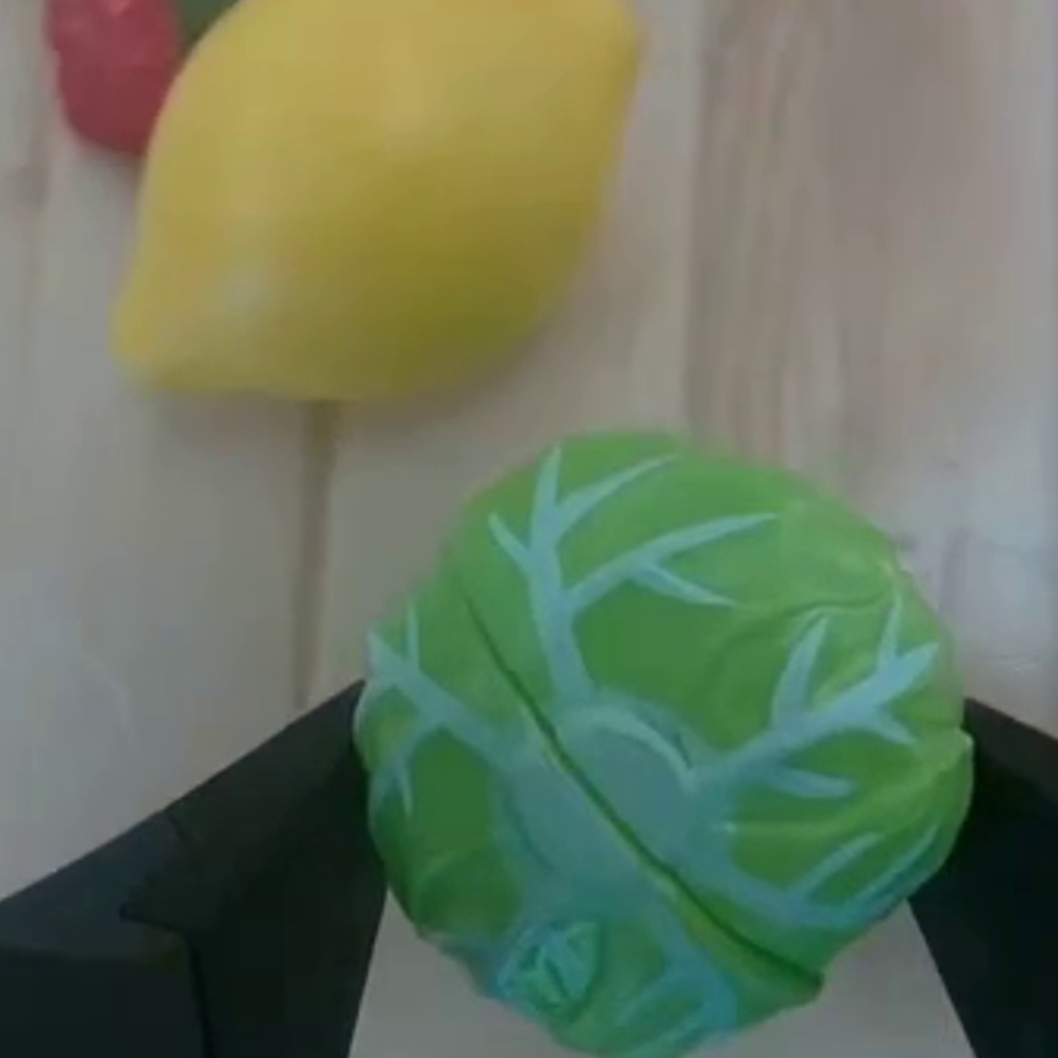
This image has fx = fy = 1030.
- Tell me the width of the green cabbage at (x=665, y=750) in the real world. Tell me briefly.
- Maybe 49 mm.
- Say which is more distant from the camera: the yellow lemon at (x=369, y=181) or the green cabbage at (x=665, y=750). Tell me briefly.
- The yellow lemon is more distant.
